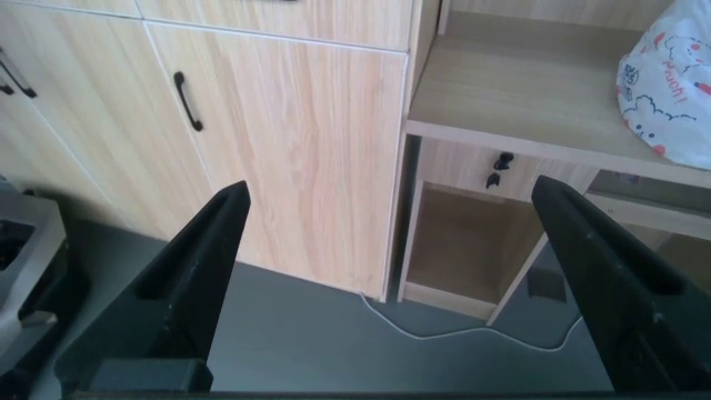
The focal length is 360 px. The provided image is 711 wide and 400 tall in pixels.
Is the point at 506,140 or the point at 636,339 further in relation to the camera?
the point at 506,140

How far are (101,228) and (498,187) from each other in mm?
1203

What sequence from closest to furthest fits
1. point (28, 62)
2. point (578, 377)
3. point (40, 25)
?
point (40, 25) < point (28, 62) < point (578, 377)

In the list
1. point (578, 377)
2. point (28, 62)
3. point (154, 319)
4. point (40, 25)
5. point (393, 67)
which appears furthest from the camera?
point (578, 377)

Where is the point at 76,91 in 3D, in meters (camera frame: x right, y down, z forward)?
(-0.546, -0.229, 0.717)

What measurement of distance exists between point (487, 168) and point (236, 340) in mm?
788

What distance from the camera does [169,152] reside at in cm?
77.4

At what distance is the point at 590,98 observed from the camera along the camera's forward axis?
60.3cm

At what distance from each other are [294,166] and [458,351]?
0.658m

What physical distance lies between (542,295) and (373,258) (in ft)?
1.809

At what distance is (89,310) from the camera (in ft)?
3.354

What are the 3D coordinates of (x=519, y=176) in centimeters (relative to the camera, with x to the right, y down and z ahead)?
(26.9, -5.2, 59.6)

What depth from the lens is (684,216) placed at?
0.569m

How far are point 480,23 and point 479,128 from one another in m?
0.353

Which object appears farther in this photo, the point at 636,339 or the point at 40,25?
the point at 40,25

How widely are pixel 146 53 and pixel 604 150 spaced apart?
2.385ft

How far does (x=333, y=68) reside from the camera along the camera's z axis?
530mm

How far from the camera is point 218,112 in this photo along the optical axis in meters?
0.651

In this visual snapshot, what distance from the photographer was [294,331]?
1.004 m

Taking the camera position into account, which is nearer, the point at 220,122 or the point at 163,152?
the point at 220,122

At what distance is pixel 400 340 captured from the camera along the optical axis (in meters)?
0.986

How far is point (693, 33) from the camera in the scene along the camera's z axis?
49.7 cm

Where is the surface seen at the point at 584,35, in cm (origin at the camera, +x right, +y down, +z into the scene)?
(46.9, -35.2, 73.9)
